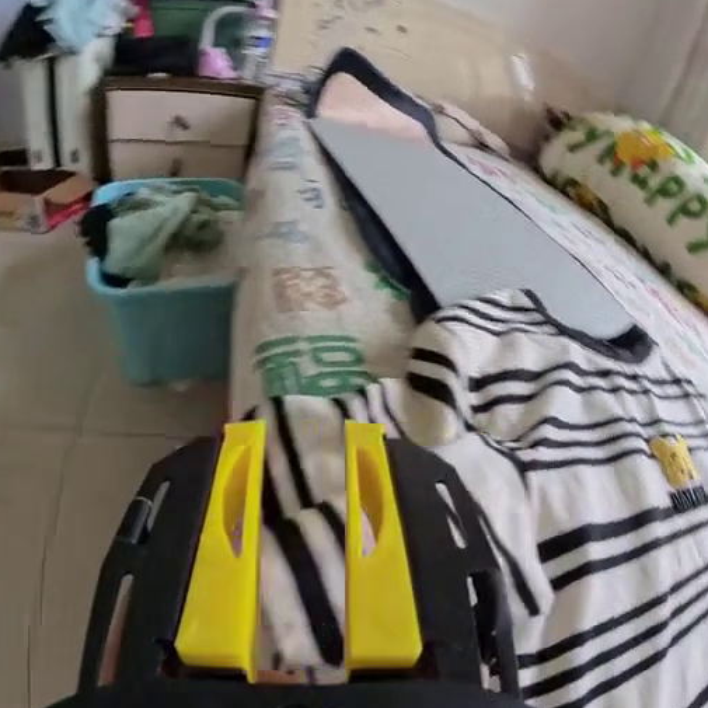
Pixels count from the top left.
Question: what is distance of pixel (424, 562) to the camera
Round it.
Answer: 0.07 metres

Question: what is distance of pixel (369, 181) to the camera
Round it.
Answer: 0.65 metres

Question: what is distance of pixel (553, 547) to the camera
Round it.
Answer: 0.21 metres

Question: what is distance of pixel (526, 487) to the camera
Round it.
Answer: 0.23 metres

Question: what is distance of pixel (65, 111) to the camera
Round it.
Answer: 1.09 metres

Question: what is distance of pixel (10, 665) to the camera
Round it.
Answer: 0.32 metres

